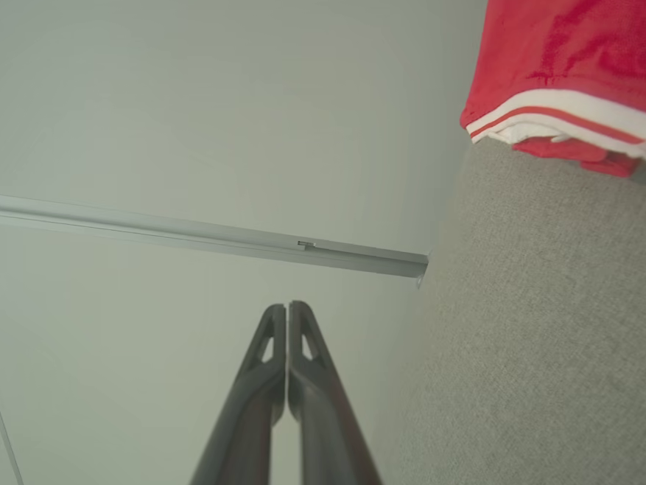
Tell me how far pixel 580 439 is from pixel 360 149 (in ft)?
1.811

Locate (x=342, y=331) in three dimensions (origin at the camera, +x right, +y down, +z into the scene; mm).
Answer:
(41, 198, 806)

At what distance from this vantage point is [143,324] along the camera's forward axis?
76.6 cm

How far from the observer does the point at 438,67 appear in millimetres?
632

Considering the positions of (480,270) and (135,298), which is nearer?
(480,270)

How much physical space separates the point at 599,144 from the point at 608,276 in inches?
2.91

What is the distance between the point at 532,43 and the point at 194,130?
1.846 ft

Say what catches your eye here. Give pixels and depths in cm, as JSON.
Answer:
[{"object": "garment", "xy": [606, 52], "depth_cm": 16.8}]

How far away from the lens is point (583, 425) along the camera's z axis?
0.627ft

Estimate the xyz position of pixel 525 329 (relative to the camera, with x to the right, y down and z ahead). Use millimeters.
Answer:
(133, 58, 251)

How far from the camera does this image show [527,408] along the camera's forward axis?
0.232m

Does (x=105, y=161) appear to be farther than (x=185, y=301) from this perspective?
No

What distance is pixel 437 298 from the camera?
40.9 cm

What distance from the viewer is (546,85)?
0.192m

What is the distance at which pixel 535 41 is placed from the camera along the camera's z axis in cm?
20.1

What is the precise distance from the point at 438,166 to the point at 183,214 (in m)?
0.482

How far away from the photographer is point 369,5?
1.966 feet

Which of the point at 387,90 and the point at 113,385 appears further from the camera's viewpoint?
the point at 113,385
